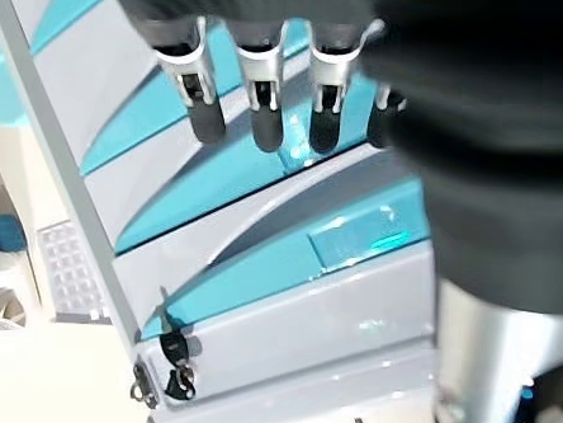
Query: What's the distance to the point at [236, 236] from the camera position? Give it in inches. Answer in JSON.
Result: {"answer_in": 10.2}
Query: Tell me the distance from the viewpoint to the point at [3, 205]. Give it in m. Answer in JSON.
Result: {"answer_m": 1.174}
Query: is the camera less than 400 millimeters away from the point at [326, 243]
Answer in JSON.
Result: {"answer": true}
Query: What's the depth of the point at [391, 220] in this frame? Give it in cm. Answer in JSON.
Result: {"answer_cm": 22.5}
